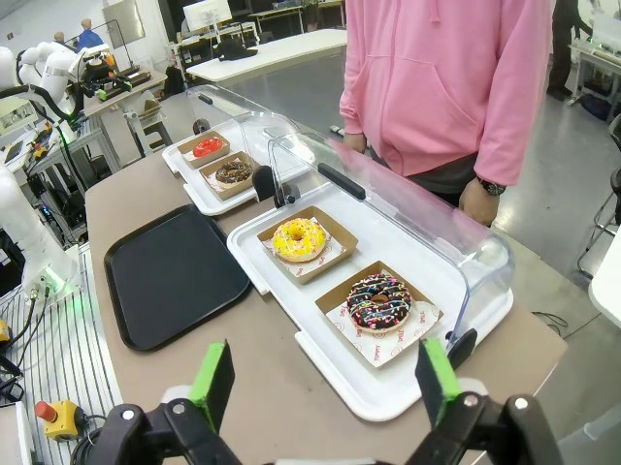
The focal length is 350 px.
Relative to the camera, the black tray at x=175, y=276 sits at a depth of six hundred eighty-two millimetres.
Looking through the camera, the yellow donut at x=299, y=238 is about six hundred thirty millimetres away.
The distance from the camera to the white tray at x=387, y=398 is four hundred four millimetres.
